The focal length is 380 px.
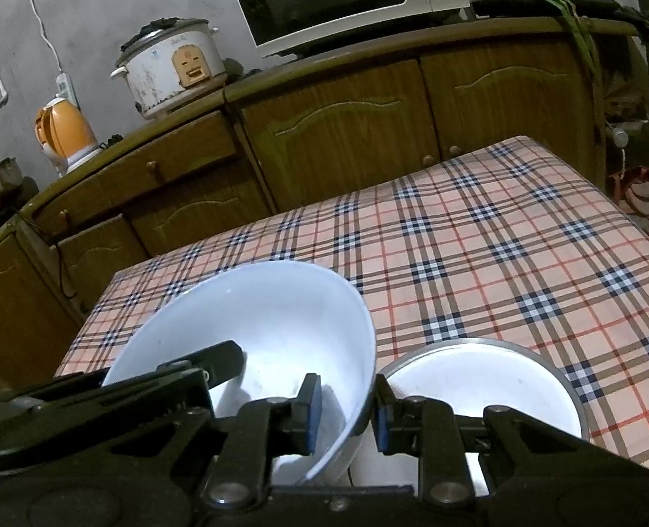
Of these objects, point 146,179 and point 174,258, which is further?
point 146,179

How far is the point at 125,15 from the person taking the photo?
38.93 inches

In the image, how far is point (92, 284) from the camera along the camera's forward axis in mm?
1029

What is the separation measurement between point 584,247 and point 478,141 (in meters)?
0.411

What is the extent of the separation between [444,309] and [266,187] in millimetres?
560

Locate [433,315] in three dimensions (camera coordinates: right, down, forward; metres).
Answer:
(0.113, 0.053, 0.379)

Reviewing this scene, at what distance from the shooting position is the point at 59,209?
88.2cm

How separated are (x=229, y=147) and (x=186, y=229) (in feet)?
0.860

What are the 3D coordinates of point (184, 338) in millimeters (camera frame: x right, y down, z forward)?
(-69, 36, 174)

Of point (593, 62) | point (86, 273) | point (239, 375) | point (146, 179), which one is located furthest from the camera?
point (86, 273)

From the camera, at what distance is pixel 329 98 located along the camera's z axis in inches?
27.46

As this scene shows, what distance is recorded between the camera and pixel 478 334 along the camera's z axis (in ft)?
1.107

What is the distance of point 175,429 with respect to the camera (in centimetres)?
7.8

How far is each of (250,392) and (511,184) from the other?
0.525 meters

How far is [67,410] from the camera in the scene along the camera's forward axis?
3.28 inches

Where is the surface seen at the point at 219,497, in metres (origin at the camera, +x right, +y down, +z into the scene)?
(-0.018, 0.038, 0.052)

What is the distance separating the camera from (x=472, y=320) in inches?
13.93

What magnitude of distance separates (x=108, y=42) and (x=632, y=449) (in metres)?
1.643

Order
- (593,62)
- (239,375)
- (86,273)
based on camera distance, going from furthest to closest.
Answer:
(86,273)
(593,62)
(239,375)

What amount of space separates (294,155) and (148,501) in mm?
773

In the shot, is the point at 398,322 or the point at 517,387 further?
the point at 398,322

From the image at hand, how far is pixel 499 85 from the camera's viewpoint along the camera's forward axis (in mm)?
634

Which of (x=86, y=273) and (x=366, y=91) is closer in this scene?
(x=366, y=91)
